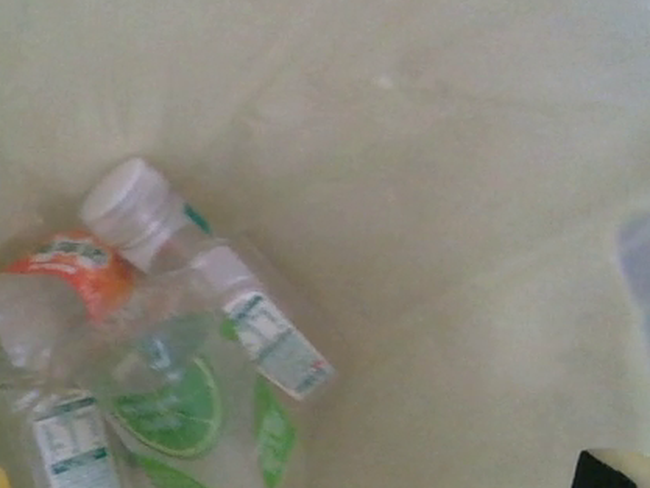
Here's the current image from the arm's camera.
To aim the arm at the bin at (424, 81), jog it 4.5 cm right and 3.4 cm up.
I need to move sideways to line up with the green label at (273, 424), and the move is 0.7 cm left.
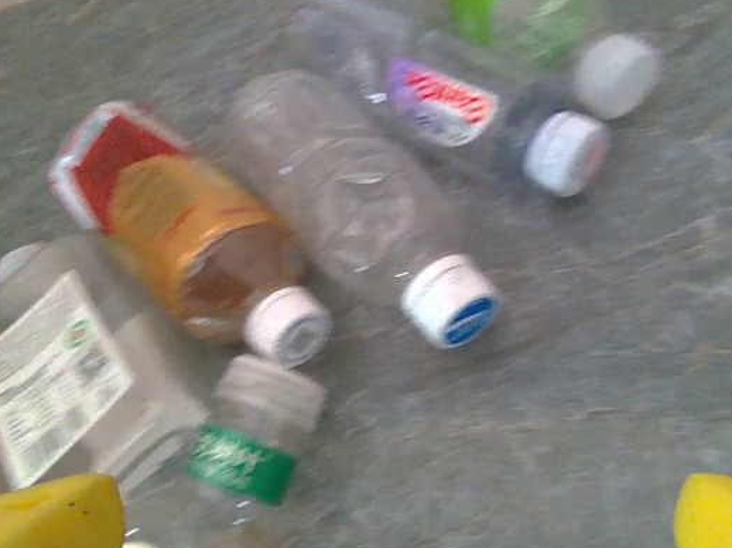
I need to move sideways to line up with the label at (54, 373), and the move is 14.8 cm left.
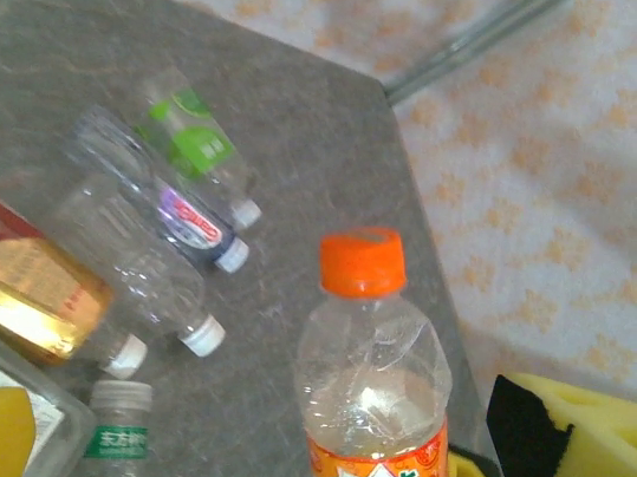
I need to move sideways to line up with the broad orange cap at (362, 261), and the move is 3.5 cm right.
